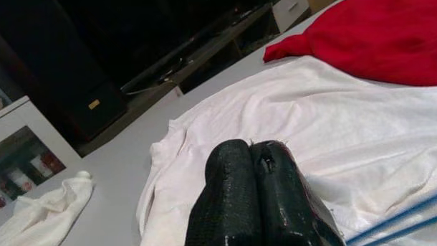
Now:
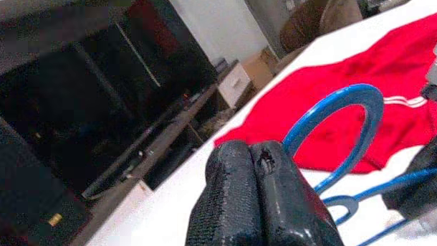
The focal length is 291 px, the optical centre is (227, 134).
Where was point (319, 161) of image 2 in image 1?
[395, 72]
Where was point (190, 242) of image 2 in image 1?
on the gripper
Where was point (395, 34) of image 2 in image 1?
out of view
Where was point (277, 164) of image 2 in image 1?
on the gripper
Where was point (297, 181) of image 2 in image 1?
on the gripper
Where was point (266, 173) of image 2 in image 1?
on the gripper
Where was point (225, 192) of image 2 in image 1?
on the gripper
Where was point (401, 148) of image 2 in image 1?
out of view
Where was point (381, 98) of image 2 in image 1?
out of view
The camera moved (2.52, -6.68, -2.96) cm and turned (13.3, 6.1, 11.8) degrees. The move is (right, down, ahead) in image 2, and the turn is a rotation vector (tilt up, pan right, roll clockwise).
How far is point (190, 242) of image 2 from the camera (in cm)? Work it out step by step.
In image 1: it moves with the camera, so can't triangulate
Depth by eye ≈ 6.2 cm
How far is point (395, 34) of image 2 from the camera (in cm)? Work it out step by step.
In image 1: out of view, so can't triangulate
Depth by eye ≈ 54.5 cm
